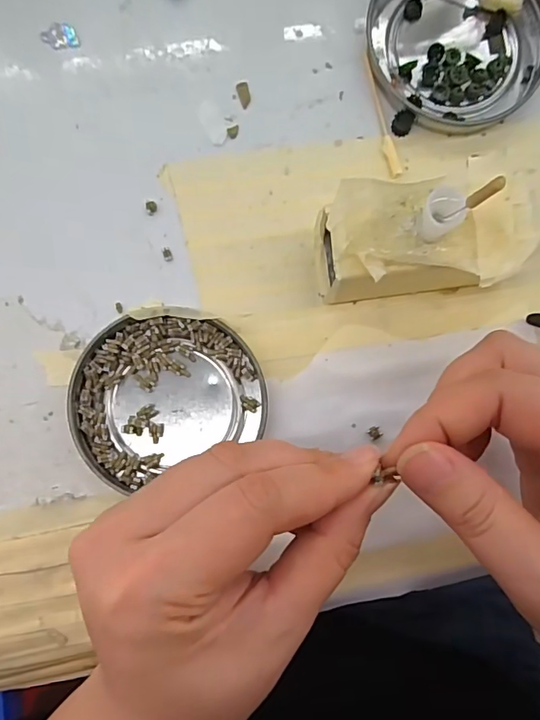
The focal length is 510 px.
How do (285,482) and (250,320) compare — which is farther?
(250,320)

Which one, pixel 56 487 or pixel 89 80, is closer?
pixel 56 487

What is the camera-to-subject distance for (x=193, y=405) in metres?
0.222

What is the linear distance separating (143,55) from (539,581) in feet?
0.857

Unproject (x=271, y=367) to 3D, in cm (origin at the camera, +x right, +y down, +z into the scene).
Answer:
(0.1, 0.5, 22.2)

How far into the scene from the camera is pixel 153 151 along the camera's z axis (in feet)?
0.796

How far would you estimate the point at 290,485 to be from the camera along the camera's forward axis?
0.134m

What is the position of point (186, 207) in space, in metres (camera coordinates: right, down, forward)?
(-0.035, -0.064, 0.237)

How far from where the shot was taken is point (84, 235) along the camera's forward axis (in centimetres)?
23.7

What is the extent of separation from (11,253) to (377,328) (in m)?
0.161

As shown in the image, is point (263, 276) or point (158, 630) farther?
point (263, 276)

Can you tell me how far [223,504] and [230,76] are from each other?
0.199 m

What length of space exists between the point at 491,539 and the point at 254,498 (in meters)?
0.071

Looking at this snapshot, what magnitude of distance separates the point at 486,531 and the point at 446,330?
0.353ft

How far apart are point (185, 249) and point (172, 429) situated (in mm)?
79

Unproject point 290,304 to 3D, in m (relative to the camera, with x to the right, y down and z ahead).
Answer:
(0.010, -0.023, 0.229)

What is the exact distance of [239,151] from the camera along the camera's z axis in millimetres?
242

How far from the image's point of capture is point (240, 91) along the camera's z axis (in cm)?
24.6

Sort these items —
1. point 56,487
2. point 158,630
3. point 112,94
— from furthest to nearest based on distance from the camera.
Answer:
point 112,94 > point 56,487 > point 158,630

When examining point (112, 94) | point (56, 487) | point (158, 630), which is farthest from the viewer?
point (112, 94)

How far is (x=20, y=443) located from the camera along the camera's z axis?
221mm

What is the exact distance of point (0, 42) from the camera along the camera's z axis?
0.833ft

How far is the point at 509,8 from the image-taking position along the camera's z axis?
0.244m
